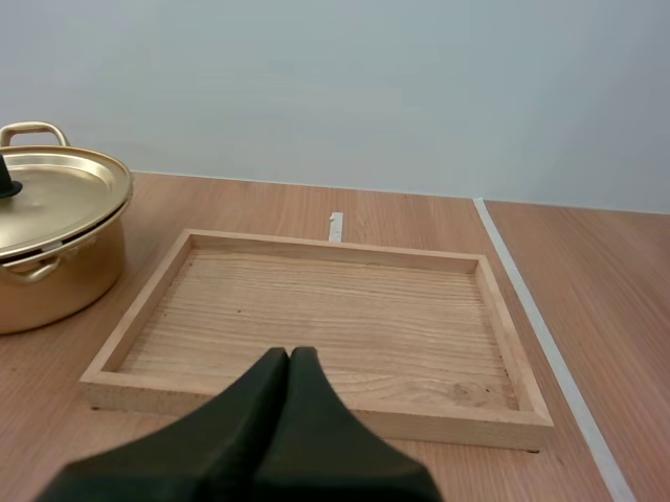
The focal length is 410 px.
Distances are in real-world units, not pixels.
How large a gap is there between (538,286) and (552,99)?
0.199 m

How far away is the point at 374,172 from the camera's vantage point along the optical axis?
0.467m

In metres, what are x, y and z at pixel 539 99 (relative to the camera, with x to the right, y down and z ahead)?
(0.207, -0.159, 0.411)

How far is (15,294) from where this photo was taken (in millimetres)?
245

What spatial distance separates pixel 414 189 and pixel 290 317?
0.255 metres

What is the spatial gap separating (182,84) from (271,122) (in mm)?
99

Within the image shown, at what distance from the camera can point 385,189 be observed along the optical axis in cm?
48.0

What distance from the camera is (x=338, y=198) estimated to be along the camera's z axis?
1.509 feet

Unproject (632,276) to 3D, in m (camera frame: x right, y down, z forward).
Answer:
(0.274, 0.020, 0.372)

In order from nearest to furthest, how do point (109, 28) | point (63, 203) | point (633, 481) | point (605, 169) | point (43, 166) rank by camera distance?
1. point (633, 481)
2. point (63, 203)
3. point (43, 166)
4. point (109, 28)
5. point (605, 169)

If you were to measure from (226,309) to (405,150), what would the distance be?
10.64 inches

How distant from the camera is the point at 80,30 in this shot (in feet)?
1.295

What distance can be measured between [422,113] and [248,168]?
0.205 metres

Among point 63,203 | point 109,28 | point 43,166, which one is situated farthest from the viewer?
point 109,28

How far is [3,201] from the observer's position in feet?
0.874

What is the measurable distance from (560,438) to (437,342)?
9.0 cm

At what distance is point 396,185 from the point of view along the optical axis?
47.6cm

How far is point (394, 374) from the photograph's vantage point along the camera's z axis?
0.843ft

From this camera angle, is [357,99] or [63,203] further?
[357,99]

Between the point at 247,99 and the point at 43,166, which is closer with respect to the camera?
the point at 43,166

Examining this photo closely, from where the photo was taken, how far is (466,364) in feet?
0.875

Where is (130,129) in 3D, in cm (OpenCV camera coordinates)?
(-23.3, -14.2, 45.2)
